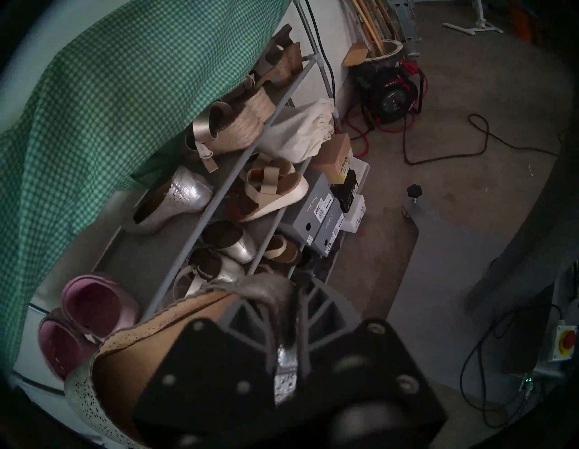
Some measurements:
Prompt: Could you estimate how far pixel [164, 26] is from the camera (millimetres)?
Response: About 198 millimetres

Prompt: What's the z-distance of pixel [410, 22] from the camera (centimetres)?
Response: About 140.9 centimetres

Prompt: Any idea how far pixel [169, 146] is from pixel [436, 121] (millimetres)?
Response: About 1382 millimetres

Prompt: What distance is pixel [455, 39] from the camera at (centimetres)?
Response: About 154.4 centimetres

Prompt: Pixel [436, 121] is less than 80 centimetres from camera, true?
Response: No

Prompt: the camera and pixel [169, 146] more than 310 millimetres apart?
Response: Yes

